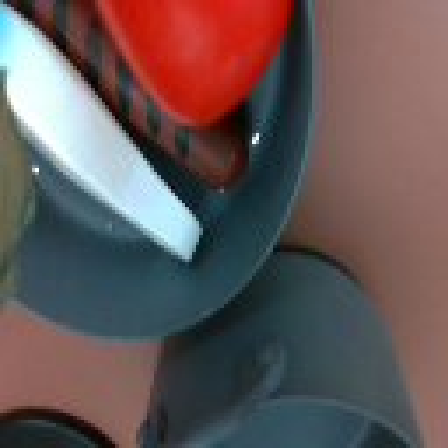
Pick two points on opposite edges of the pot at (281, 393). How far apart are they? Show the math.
Actual size ≈ 8.5 cm
Edge pixels: (162, 348), (390, 348)
Size in the image = 390 − 162 = 228 px
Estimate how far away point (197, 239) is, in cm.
15.5
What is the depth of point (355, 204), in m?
0.171
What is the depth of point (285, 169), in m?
0.134
